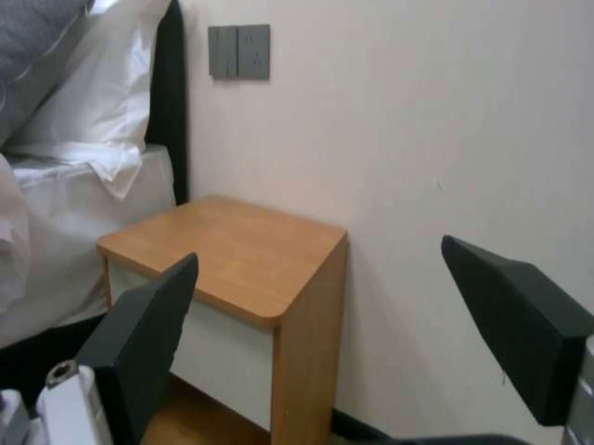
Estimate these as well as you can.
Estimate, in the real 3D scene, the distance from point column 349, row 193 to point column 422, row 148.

0.167 meters

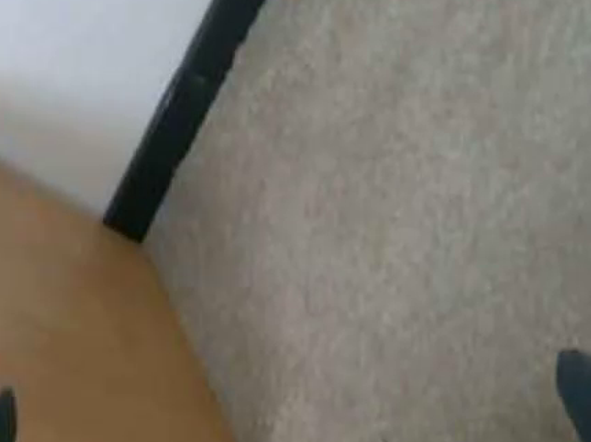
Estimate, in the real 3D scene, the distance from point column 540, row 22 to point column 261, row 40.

0.288 meters

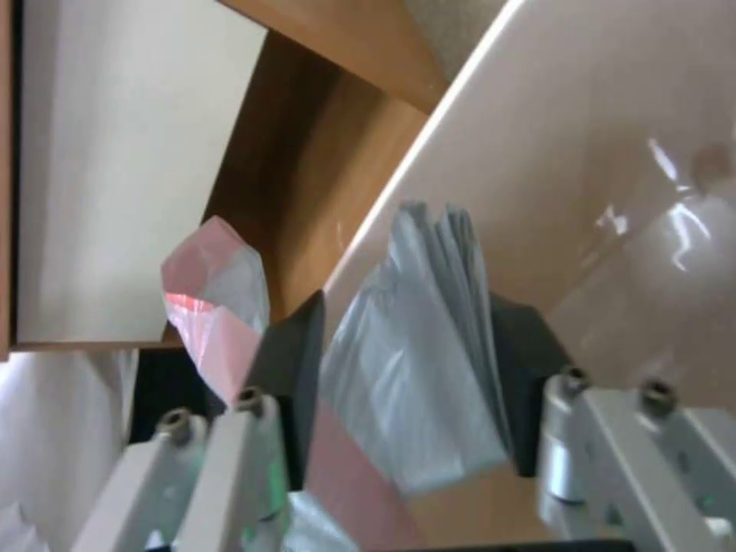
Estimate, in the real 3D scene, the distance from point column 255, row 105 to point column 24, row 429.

0.473 meters

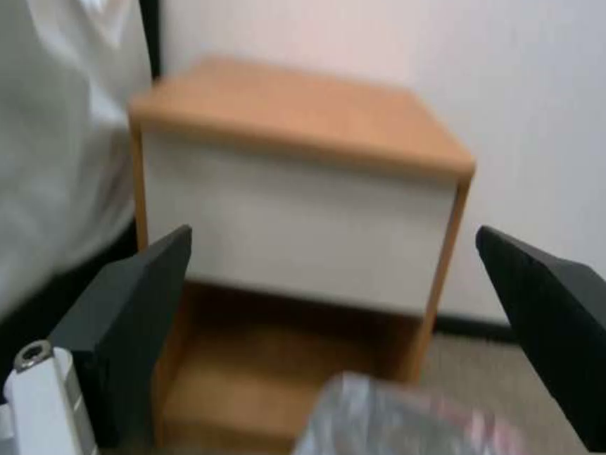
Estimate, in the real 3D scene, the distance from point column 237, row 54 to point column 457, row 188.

0.461 meters

